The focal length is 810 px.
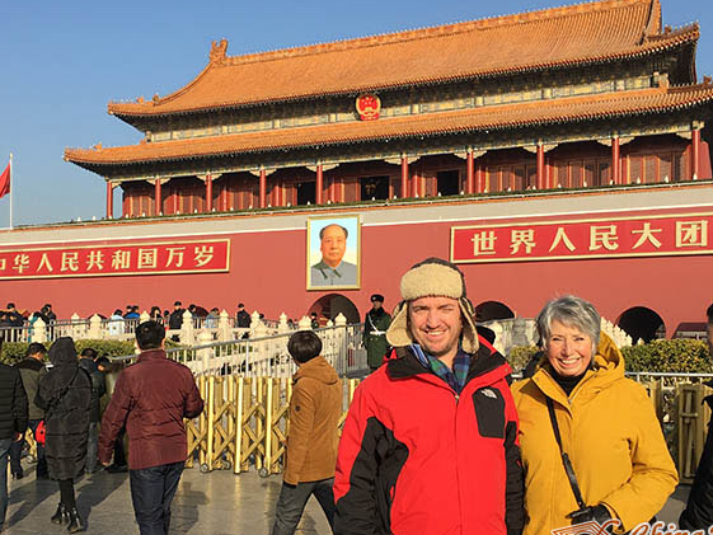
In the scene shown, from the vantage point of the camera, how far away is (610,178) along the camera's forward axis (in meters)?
24.4

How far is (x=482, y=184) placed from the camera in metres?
26.0

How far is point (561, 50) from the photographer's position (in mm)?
25999

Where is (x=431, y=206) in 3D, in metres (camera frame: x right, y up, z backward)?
(2.12, 1.73, -23.03)

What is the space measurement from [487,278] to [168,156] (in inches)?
498

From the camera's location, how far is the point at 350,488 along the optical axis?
260 centimetres

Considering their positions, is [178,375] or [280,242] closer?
[178,375]

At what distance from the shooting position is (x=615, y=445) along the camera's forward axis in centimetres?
287

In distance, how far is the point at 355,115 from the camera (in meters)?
27.8

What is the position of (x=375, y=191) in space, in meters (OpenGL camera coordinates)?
(0.65, 2.61, -27.74)

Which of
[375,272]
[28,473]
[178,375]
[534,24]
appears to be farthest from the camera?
[534,24]

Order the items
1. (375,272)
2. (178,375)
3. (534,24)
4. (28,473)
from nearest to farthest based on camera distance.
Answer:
(178,375)
(28,473)
(375,272)
(534,24)

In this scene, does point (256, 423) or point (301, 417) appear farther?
point (256, 423)

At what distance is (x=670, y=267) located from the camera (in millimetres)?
20035

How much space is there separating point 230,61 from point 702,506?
3208 centimetres

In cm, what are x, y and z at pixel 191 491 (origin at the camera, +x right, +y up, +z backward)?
(-157, -212, -761)

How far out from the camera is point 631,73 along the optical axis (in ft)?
80.3

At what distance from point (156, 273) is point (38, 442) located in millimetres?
18246

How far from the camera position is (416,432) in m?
2.59

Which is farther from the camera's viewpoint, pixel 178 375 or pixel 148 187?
pixel 148 187

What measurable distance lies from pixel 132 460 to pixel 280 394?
392cm

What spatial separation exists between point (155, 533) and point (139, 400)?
788 mm

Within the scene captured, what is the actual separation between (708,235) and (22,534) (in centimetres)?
1781
